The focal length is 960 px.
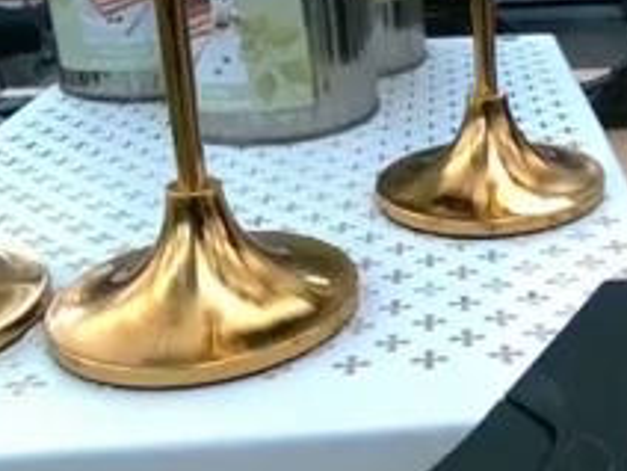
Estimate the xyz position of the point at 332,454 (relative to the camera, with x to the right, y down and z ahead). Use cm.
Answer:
(0.4, 4.0, 18.5)

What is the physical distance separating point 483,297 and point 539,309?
0.015m

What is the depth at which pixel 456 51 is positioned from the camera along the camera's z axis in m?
0.441

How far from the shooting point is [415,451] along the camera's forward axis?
0.182 metres

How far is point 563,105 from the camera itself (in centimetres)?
35.1

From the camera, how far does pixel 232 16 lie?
323 millimetres

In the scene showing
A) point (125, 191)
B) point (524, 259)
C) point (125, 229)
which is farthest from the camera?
point (125, 191)

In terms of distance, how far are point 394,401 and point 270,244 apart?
62 mm

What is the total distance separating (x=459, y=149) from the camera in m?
0.274

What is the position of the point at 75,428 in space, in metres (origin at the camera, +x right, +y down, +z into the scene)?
(-0.042, 0.035, 0.197)

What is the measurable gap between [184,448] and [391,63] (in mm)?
255

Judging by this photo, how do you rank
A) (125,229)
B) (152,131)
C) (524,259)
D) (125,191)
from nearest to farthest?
(524,259) < (125,229) < (125,191) < (152,131)

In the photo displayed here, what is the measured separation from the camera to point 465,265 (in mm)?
241

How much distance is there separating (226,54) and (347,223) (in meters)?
0.088

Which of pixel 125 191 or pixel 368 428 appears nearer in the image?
pixel 368 428

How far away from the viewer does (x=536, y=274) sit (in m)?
0.233

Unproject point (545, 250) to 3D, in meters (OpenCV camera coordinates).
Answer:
(0.059, 0.004, 0.242)

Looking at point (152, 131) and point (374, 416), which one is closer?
point (374, 416)

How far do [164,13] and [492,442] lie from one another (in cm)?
15.6

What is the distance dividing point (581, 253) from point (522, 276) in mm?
20

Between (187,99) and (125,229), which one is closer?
(187,99)

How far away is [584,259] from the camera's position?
237 mm

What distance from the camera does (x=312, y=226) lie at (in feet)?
0.898
